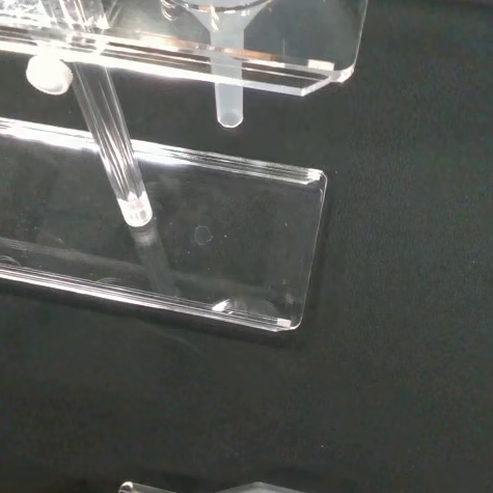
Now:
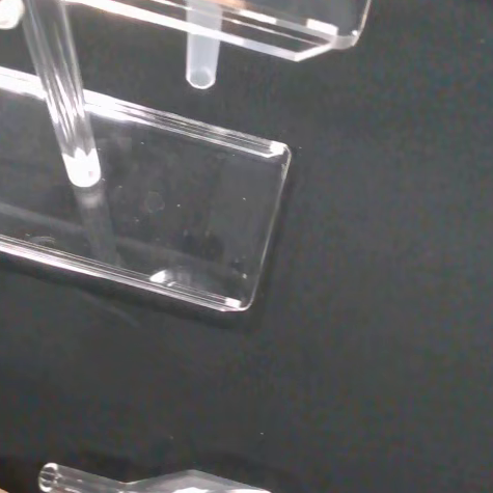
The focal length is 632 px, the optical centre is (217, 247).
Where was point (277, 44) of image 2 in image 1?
[286, 83]
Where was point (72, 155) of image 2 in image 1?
[125, 199]
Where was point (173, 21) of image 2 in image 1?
[199, 74]
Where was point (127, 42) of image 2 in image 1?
[168, 92]
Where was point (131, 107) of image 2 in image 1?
[176, 151]
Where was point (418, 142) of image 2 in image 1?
[452, 156]
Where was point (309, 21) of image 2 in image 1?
[310, 61]
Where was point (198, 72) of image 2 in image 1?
[227, 114]
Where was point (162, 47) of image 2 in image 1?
[201, 94]
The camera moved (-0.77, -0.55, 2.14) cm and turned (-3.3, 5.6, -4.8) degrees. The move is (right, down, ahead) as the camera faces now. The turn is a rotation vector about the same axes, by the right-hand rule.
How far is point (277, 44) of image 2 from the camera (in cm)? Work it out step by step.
In image 1: (286, 83)
Lens distortion: small
Without the rotation = (286, 83) rotated by (3.3, -5.6, 4.8) degrees = (240, 49)
Disparity in x = 240 - 277 = -37 px
Pixels from centre = 240 - 217 = 23 px
Depth = (focal length · move right - pixels from centre · move ahead) / disparity = (632 · (-0.77) - 23 · 2.14) / (-37) = (-486.64 - 49.22) / (-37) = -535.86 / (-37) = 14.5 cm
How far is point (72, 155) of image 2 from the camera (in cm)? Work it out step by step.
In image 1: (125, 199)
Lens distortion: small
Without the rotation = (125, 199) rotated by (3.3, -5.6, 4.8) degrees = (66, 151)
Disparity in x = 66 - 72 = -6 px, too small to triangulate
Depth by eye ≈ 29.6 cm
